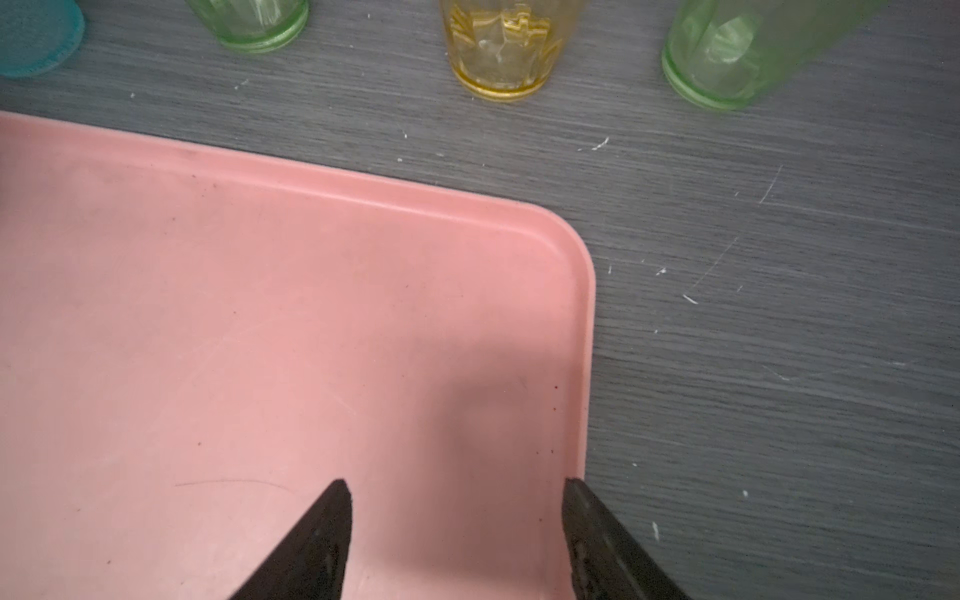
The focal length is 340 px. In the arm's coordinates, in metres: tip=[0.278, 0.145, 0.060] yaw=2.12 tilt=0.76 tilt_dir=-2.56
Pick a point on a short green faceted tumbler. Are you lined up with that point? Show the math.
Short green faceted tumbler: pixel (738, 44)
Where the gripper would land if lowered straight down: (461, 465)
Offset right in the picture ≈ 0.131 m
Offset up in the picture ≈ 0.173 m
Picture right, in the arm's axes = (cos(yaw), sin(yaw)) = (cos(2.12), sin(2.12)) = (-0.522, 0.853)
Picture up, in the arm's axes = (-sin(yaw), cos(yaw)) = (-0.853, -0.522)
Move = offset right · picture right + offset up · picture up = 0.131 · (-0.522, 0.853) + 0.173 · (-0.853, -0.522) = (-0.216, 0.021) m
Target = tip + move = (0.278, 0.145) + (-0.216, 0.021) = (0.062, 0.166) m
Distance to move = √((-0.216)² + 0.021²) = 0.217 m
Lined up (within 0.02 m)? 0.217 ≥ 0.02, so no
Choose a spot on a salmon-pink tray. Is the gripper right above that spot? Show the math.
Salmon-pink tray: pixel (271, 326)
Where the gripper would land if lowered straight down: (461, 465)
Offset right in the picture ≈ -0.086 m
Offset up in the picture ≈ 0.055 m
Picture right, in the arm's axes = (cos(yaw), sin(yaw)) = (cos(2.12), sin(2.12)) = (-0.522, 0.853)
Picture up, in the arm's axes = (-sin(yaw), cos(yaw)) = (-0.853, -0.522)
Move = offset right · picture right + offset up · picture up = -0.086 · (-0.522, 0.853) + 0.055 · (-0.853, -0.522) = (-0.002, -0.102) m
Target = tip + move = (0.278, 0.145) + (-0.002, -0.102) = (0.276, 0.043) m
Distance to move = √((-0.002)² + (-0.102)²) = 0.102 m
Lined up (within 0.02 m)? 0.102 ≥ 0.02, so no
